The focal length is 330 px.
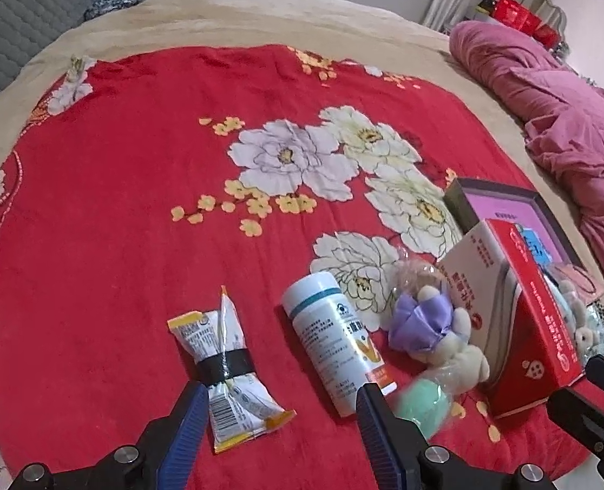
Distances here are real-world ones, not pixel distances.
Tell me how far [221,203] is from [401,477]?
31.2 centimetres

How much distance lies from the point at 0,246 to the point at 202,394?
322mm

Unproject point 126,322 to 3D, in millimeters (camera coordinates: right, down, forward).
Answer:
(-140, 58, 236)

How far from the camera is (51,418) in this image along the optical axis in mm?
170

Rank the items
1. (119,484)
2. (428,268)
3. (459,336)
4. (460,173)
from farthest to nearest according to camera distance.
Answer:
(460,173), (428,268), (459,336), (119,484)

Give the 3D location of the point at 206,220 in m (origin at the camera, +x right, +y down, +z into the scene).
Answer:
(-0.093, -0.025, 0.319)

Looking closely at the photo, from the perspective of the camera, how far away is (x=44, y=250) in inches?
10.15

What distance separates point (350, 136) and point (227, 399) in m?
0.397

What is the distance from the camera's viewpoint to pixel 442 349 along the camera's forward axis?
25.2 cm

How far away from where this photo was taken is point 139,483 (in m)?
0.059

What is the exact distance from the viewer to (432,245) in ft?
1.199

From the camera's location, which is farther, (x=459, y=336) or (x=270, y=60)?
(x=270, y=60)

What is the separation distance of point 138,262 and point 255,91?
1.166 ft

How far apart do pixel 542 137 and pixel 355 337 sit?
0.796 m

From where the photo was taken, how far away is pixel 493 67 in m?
0.860

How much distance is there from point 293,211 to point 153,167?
0.169 metres

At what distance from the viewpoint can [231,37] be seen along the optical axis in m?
0.682

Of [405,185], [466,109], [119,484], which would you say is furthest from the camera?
[466,109]

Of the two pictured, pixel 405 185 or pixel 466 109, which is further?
pixel 466 109

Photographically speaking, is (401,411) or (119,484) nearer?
(119,484)

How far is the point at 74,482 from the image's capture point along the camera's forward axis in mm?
54

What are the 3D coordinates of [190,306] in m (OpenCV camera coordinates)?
(-0.091, 0.049, 0.258)

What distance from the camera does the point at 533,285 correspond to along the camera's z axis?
0.258 m
